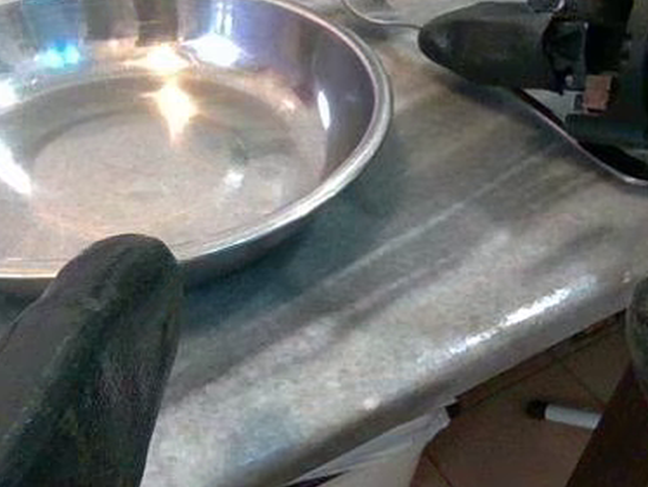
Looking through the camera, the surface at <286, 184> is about 0.224 m away.
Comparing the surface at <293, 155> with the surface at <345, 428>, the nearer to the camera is the surface at <345, 428>.
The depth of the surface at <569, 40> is 0.224 m.
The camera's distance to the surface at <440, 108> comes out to 0.262 m.
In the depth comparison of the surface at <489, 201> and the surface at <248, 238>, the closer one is the surface at <248, 238>.
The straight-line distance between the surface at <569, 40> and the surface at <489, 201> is 0.058 m.
